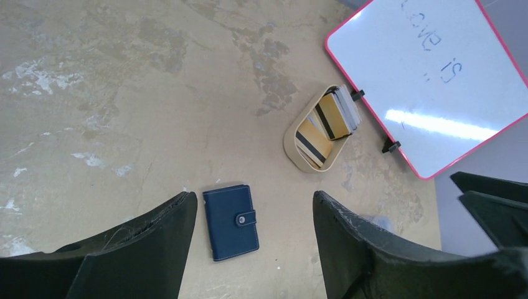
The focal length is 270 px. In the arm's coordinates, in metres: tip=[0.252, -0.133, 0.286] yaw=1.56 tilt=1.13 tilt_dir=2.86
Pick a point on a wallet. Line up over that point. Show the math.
Wallet: pixel (228, 223)
Going straight down, the gripper lands at: (164, 207)
Offset right in the picture ≈ 0.092 m
Offset up in the picture ≈ -0.022 m
Picture right, in the arm's axes = (cos(yaw), sin(yaw)) = (cos(1.56), sin(1.56)) = (0.011, 1.000)
Picture up, in the arm's axes = (-sin(yaw), cos(yaw)) = (-1.000, 0.011)
Move = offset right * picture right + offset up * picture up = 0.092 * (0.011, 1.000) + (-0.022) * (-1.000, 0.011) = (0.023, 0.092) m
Target = tip + move = (0.252, -0.133) + (0.023, 0.092) = (0.275, -0.041) m
Length of the move = sqrt(0.023^2 + 0.092^2) = 0.095 m
Lined up before the move (within 0.02 m)? 0.095 >= 0.02, so no
